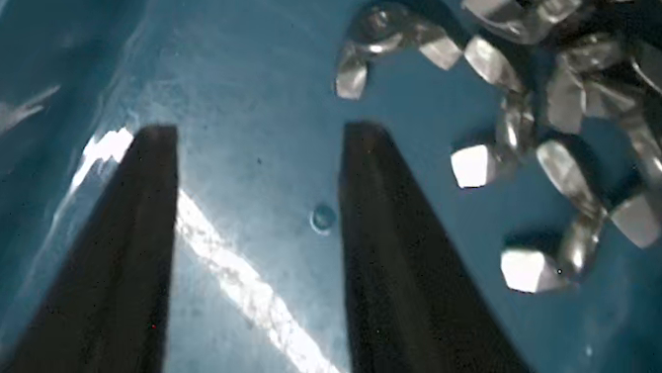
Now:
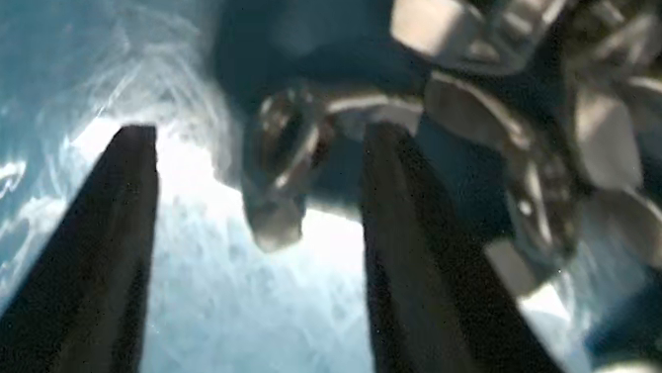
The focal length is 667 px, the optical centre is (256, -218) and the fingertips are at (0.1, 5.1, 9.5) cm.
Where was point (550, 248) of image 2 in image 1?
[511, 159]
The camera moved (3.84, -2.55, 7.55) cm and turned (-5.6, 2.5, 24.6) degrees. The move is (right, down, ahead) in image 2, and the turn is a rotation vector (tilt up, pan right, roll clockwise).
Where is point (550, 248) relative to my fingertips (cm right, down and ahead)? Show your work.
In image 1: (511, 159)
Lens distortion: small
With the camera's turn undone = (511, 159) rotated by (5.6, -2.5, -24.6) degrees = (582, -51)
Shift in y = -51 - 248 = -299 px
Pixels from centre = -51 - (-218) = 167 px
Depth = (focal length * move down - pixels from centre * move ahead) / shift = (667 * (-2.55) - 167 * 7.55) / (-299) = (-1700.85 - 1260.85) / (-299) = -2961.7 / (-299) = 9.9 cm
Right of the camera ~ 4.4 cm
Down from the camera ~ 6.5 cm
From the fingertips = (right, down, depth) - fingertips = (4.4, 6.5, 9.9) - (0.1, 5.1, 9.5) = (4.3, 1.4, 0.4) cm
Would the fingertips close on that exact spot? maybe
